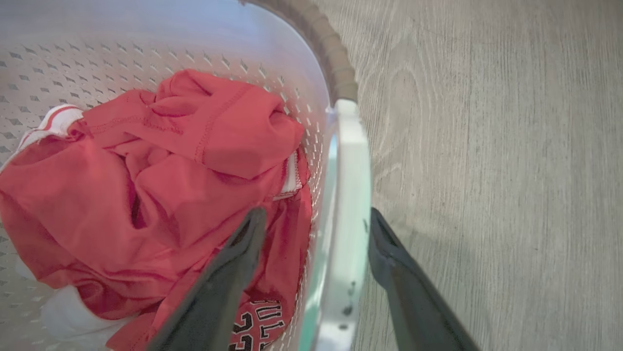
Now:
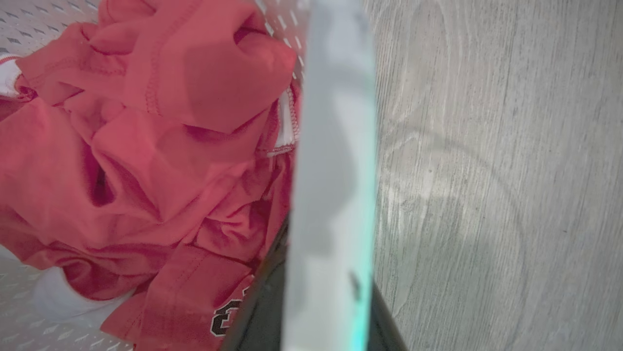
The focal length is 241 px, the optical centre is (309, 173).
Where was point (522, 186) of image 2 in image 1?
[491, 209]
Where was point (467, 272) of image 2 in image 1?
[454, 287]
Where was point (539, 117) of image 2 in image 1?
[497, 153]
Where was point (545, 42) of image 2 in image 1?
[494, 98]
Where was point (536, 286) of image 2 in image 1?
[518, 302]
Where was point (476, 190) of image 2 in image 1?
[453, 212]
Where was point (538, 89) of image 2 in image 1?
[493, 132]
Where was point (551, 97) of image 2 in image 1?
[505, 138]
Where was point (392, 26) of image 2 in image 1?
[378, 86]
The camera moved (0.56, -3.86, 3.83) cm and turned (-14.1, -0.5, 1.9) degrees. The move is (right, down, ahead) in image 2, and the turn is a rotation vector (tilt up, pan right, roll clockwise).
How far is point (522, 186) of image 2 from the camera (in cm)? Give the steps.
Match in image 1: (491, 209)
Lens distortion: too large to triangulate
Depth ≈ 19.2 cm
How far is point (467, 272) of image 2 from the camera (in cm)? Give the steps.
Match in image 1: (454, 287)
Lens distortion: small
With the camera's turn undone = (454, 287) rotated by (14.1, 0.5, -1.9) degrees = (448, 217)
Parallax in y = 217 - 272 = -55 px
Pixels from centre = 217 - 173 = 44 px
Depth = (focal length · move down - pixels from centre · move ahead) / parallax = (241 · (-3.86) - 44 · 3.83) / (-55) = (-930.26 - 168.52) / (-55) = -1098.78 / (-55) = 20.0 cm
